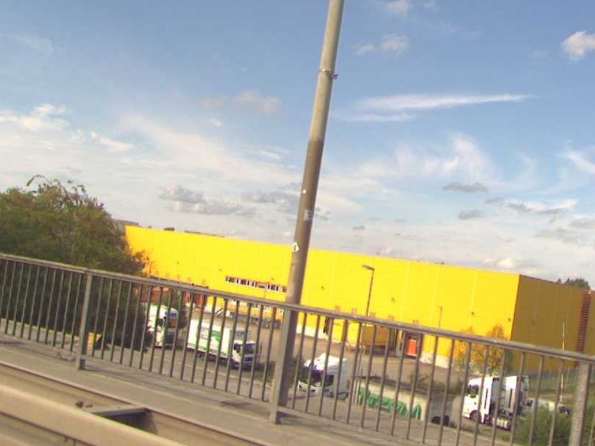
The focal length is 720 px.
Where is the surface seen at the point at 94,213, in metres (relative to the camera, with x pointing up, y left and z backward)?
(0.48, 11.51, -42.85)

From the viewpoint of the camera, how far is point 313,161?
6465 millimetres

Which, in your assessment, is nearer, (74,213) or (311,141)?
(311,141)

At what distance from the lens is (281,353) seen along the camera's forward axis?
6.21 metres

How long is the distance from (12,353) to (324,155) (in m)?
4.06

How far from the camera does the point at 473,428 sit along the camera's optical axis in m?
48.0

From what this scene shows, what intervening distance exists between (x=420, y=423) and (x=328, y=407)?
20.2 ft

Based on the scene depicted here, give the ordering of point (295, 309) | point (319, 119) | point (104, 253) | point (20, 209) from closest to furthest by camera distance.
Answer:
point (295, 309)
point (319, 119)
point (20, 209)
point (104, 253)

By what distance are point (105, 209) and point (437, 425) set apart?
24.4m

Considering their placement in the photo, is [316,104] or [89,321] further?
[89,321]

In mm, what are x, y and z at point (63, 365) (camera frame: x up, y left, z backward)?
(-1428, 2383, -7623)

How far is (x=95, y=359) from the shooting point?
7.30 meters

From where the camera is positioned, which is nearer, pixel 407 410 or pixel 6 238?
pixel 6 238

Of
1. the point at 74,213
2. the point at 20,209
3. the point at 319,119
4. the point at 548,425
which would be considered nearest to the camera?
the point at 319,119

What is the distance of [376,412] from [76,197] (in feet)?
76.2

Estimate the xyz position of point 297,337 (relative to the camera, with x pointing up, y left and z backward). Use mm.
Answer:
(-980, -14, -6363)

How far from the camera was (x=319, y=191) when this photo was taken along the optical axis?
6606mm

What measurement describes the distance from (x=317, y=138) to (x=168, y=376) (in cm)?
312

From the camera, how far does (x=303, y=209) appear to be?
6.43 m

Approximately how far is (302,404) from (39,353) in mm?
44370

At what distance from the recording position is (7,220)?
126 feet

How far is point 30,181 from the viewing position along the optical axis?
45199 millimetres

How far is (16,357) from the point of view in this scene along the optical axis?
25.2 feet
